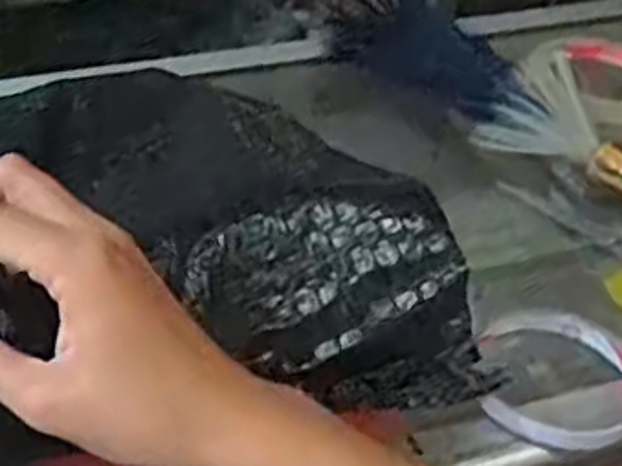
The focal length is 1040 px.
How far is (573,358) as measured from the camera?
515 millimetres

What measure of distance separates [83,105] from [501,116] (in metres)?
0.29

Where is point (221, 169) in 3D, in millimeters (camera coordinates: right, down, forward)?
(-40, -28, 466)

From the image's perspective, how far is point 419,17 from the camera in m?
0.69

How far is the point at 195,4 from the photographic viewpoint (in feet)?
6.27

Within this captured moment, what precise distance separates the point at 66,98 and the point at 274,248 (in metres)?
0.12

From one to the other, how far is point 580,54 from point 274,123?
31.3 cm

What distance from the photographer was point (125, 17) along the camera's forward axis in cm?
188.6

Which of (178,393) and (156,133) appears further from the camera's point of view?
(156,133)

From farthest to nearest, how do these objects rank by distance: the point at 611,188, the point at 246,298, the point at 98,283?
the point at 611,188 → the point at 246,298 → the point at 98,283

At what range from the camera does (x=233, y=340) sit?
42.5 centimetres

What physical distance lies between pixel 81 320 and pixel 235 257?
0.382 ft

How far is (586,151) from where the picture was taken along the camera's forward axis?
63.8 centimetres

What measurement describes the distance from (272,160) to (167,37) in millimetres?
1495

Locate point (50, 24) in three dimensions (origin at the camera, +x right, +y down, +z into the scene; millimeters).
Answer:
(-467, -374, 1846)

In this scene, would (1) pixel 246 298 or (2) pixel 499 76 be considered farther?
(2) pixel 499 76

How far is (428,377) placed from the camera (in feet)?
1.54

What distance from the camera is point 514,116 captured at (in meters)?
0.66

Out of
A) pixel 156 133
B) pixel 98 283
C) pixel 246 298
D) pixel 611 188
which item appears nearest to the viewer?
pixel 98 283

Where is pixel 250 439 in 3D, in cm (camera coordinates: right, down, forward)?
(-1.9, 6.7, 33.4)

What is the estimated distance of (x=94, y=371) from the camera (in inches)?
12.97

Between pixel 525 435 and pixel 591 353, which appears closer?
pixel 525 435
